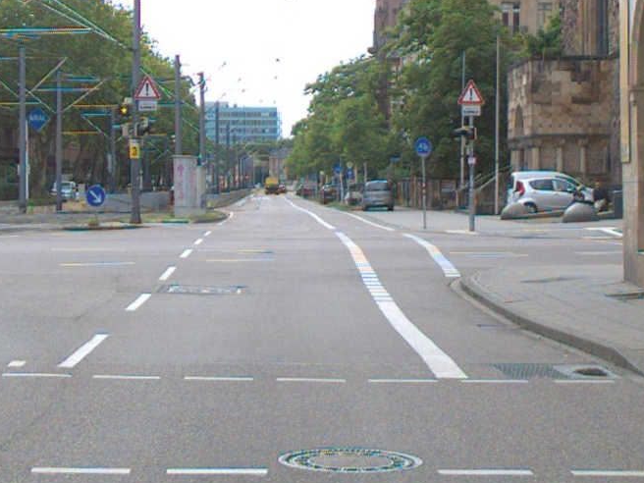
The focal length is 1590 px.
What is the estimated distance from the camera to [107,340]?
15073 millimetres

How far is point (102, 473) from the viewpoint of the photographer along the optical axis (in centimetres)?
801

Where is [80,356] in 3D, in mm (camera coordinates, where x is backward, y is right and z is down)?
(-13582, -2067, 934)

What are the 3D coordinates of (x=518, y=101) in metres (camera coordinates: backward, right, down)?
(-75.11, 9.36, -6.35)

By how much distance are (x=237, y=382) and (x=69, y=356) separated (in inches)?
87.4

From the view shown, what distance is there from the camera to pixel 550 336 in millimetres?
16615

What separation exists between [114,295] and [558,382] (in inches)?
399

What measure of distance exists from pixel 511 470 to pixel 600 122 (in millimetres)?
65324

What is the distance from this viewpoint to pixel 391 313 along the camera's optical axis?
19509 mm

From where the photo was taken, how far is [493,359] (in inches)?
540

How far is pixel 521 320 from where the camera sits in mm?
18690

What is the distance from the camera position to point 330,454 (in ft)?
28.6

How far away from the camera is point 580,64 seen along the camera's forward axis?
72.1 m

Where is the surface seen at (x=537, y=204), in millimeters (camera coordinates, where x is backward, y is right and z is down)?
(-64287, 8743, -1442)

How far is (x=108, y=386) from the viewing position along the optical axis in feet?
37.6
